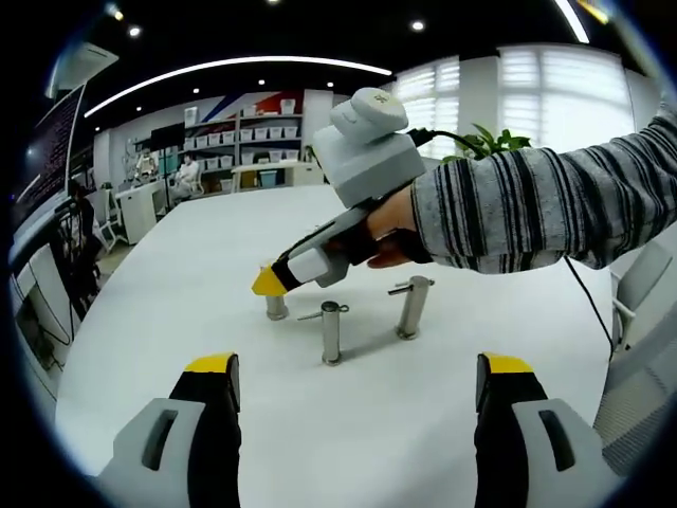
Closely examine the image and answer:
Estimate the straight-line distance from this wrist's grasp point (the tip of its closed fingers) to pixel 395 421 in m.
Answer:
0.070

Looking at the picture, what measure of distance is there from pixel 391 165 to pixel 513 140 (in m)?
0.794

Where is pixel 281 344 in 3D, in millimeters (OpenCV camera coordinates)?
(-68, 82, 197)

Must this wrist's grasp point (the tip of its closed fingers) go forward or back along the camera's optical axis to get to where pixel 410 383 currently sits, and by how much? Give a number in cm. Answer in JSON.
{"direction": "forward", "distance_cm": 4.9}

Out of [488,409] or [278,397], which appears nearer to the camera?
[488,409]

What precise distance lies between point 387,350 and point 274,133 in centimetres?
517.6

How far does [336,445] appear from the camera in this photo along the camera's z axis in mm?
114

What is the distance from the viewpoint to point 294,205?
2.192 feet

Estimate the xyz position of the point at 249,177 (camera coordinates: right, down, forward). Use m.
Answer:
(-2.232, -1.759, 4.237)

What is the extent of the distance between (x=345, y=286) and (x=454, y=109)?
3377 mm

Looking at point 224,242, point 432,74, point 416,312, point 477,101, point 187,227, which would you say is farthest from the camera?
point 432,74

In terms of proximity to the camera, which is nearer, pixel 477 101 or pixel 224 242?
pixel 224 242

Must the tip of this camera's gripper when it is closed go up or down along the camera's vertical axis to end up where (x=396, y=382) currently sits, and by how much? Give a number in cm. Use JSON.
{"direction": "down", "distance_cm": 4.5}

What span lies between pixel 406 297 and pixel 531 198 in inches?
5.32

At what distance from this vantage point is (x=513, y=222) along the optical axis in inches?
4.44

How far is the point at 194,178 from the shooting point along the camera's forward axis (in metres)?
2.995

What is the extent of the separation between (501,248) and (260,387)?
0.207 metres

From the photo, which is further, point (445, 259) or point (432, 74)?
point (432, 74)

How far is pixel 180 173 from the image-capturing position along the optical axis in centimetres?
280.7

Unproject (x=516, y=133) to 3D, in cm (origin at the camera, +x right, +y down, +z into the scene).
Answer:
(182.2, -139.1, 170.2)

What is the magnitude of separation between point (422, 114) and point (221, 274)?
390.1 cm

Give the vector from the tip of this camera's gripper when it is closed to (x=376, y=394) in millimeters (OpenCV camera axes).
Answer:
(15, 49, 40)

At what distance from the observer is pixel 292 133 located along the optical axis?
432.1cm

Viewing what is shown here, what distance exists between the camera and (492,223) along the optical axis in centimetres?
11.9

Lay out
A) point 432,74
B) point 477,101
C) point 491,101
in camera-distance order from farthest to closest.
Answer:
point 432,74 > point 477,101 > point 491,101

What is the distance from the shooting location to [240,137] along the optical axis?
390.5cm

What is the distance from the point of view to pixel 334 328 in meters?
0.164
